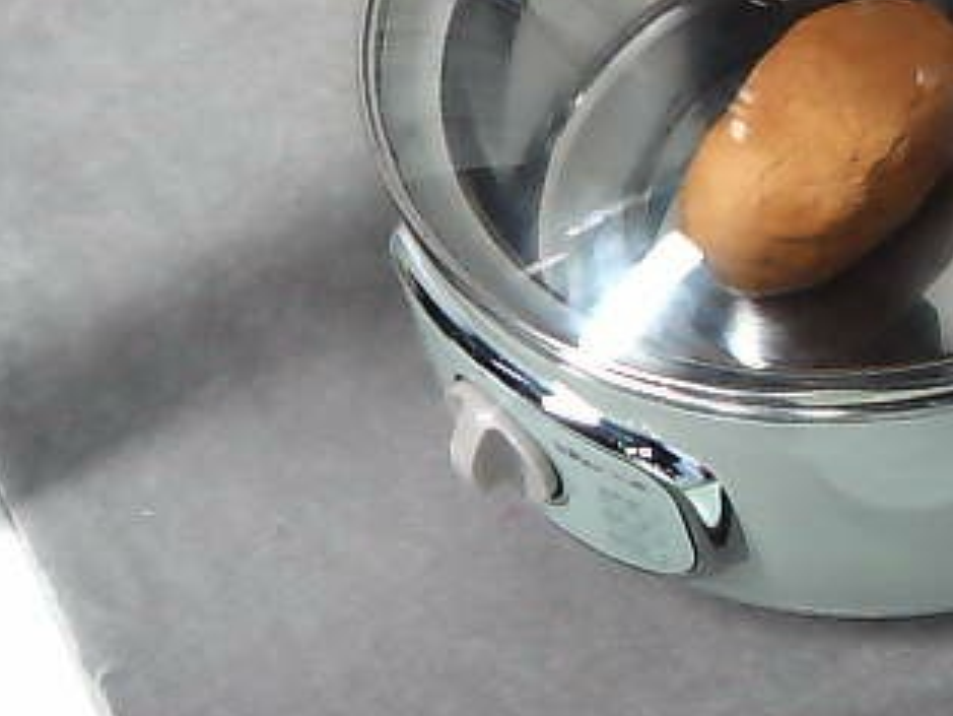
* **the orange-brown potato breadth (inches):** 2.3
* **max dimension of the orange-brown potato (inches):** 3.5
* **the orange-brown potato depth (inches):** 13.8
